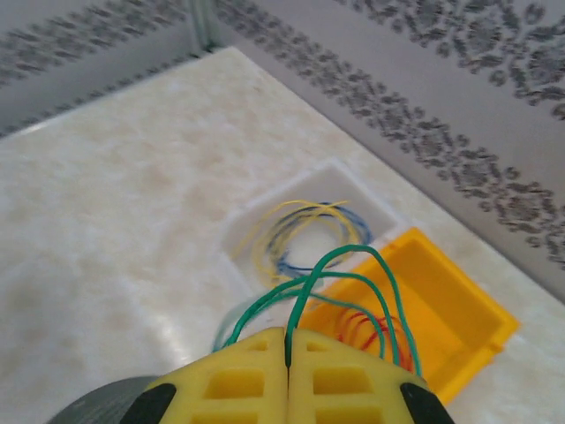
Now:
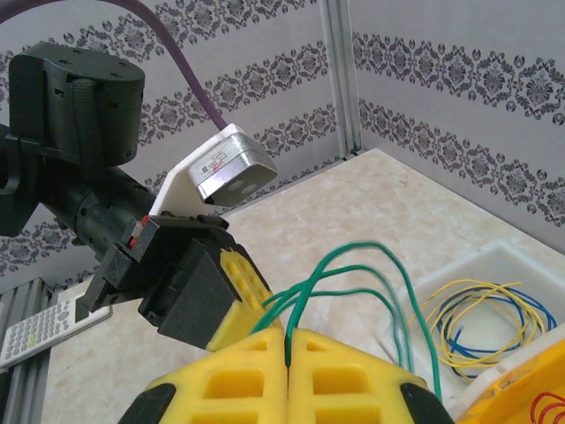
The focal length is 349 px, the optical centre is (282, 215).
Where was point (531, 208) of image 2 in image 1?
[370, 123]
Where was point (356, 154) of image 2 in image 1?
[210, 51]
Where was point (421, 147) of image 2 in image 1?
[276, 48]
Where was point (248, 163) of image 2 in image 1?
moved
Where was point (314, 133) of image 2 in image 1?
[158, 21]
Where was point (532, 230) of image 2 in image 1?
[371, 145]
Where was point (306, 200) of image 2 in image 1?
[146, 106]
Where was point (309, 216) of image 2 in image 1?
[148, 127]
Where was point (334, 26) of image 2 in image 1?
out of view
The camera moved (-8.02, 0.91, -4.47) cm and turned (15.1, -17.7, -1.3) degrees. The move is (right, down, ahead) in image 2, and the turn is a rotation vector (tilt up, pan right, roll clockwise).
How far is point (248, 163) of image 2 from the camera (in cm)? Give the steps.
Match in image 1: it moved, so can't triangulate
Estimated depth ≈ 20.0 cm
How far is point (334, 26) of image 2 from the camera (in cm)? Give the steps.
Match in image 1: out of view, so can't triangulate
Estimated depth ≈ 66.5 cm
